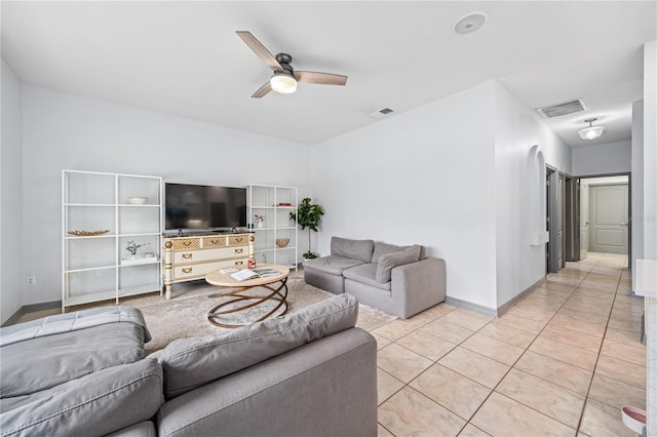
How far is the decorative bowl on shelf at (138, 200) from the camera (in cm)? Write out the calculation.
Opposite edges: (128, 200), (147, 200)
True span ~ 27.7 cm
Span in the image = 147 - 128 = 19 px
Focal length ~ 260 px
Distance = focal length * true span / span in the image = 260 * 27.7 / 19 = 379.1 cm
